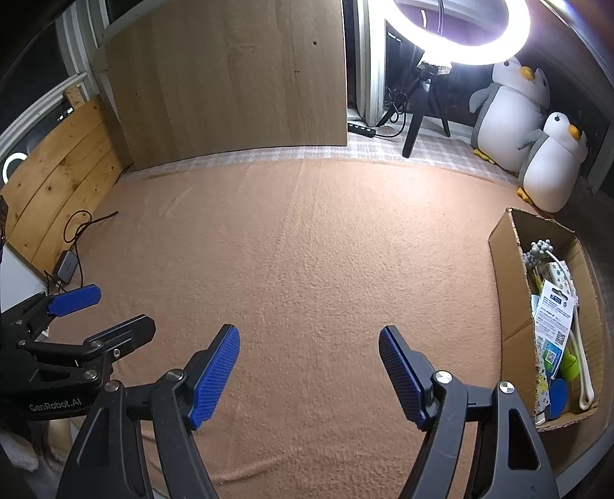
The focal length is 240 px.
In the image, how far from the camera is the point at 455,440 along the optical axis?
4.1cm

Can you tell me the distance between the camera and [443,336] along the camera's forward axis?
0.685 ft

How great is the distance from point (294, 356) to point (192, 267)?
17.6 cm

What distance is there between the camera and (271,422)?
0.184 metres

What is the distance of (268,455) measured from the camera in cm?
16.6

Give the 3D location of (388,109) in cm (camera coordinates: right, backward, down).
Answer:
(16.8, -39.6, -32.8)

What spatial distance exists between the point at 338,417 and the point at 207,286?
207 millimetres

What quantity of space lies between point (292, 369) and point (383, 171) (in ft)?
1.053

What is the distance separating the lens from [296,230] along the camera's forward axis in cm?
30.0

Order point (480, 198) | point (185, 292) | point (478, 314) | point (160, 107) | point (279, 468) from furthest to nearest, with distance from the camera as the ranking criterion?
point (160, 107) → point (480, 198) → point (185, 292) → point (478, 314) → point (279, 468)

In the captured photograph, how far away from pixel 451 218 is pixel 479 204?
3.17 inches

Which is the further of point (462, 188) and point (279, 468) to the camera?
point (462, 188)

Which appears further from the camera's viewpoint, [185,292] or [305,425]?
[185,292]

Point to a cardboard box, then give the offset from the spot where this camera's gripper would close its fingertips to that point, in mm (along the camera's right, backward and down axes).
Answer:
(507,245), offset (234, -78, -62)

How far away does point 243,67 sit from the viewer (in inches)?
11.94

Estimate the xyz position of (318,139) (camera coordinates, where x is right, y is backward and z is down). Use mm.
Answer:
(20, -404, -240)

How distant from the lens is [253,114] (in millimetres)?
378

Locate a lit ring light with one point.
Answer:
(461, 35)

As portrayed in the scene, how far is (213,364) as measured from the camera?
3.14 inches
